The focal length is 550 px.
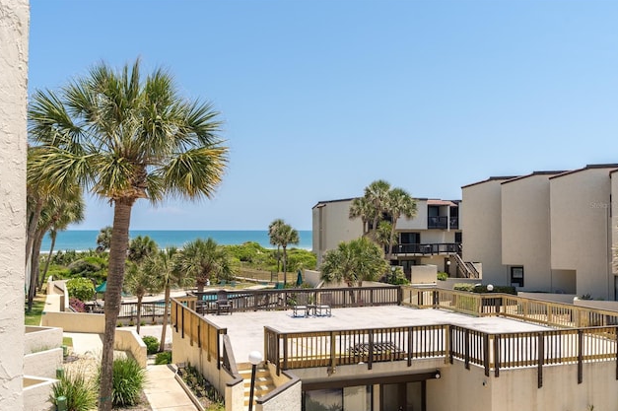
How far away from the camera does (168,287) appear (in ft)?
91.6

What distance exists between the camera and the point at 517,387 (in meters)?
12.5

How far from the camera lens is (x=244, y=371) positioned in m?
12.6

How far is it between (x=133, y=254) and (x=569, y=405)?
40306mm

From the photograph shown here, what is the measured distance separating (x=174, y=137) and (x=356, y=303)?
13.8m

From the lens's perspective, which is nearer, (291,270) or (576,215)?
(576,215)

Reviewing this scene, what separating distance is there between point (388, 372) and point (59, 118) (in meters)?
9.23

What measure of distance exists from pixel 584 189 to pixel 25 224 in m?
30.4

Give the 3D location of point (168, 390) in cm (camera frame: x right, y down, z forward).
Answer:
(-345, 454, 1350)

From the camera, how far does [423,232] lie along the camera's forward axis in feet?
170

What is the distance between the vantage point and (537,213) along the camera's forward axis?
33.3 meters

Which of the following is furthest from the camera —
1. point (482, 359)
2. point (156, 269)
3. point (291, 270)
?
point (291, 270)

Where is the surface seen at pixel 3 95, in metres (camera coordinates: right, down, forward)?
(-1.45, -0.53, 2.62)

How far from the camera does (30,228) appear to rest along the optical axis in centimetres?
2393

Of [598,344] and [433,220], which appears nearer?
[598,344]

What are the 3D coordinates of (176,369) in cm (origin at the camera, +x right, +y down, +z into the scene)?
(-383, 475, 1599)

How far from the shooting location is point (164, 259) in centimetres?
2793

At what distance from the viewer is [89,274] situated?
55.4 meters

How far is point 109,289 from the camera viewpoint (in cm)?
1050

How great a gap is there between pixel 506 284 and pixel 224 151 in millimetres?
29591

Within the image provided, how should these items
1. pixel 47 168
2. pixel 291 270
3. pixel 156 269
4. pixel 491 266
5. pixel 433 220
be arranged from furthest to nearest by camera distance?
pixel 291 270, pixel 433 220, pixel 491 266, pixel 156 269, pixel 47 168

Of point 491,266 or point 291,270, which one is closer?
point 491,266

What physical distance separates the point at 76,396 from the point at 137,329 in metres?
18.6
